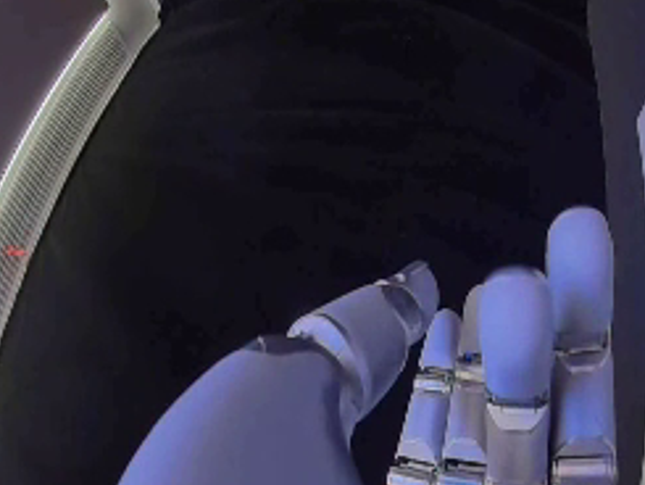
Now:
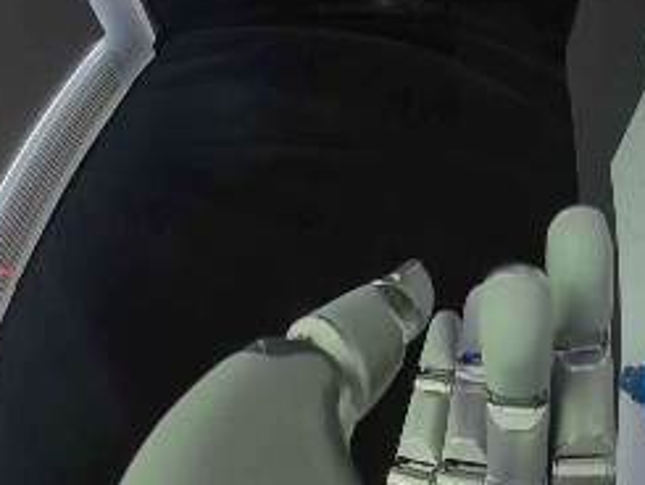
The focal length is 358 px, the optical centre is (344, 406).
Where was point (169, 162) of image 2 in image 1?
[179, 130]
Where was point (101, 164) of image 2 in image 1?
[108, 138]
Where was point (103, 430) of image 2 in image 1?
[120, 402]
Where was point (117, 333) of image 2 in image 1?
[131, 304]
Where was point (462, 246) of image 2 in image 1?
[481, 205]
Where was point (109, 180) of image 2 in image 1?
[117, 153]
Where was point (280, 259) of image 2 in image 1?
[295, 222]
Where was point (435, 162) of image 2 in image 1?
[452, 120]
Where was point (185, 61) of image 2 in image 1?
[191, 29]
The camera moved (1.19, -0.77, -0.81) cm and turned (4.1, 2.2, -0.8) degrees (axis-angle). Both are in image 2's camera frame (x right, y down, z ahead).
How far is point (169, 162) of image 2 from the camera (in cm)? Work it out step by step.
Match in image 1: (179, 130)
Lens distortion: too large to triangulate
Depth by eye ≈ 95.1 cm
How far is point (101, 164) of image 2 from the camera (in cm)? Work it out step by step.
Match in image 1: (108, 138)
Lens distortion: too large to triangulate
Depth by eye ≈ 108.4 cm
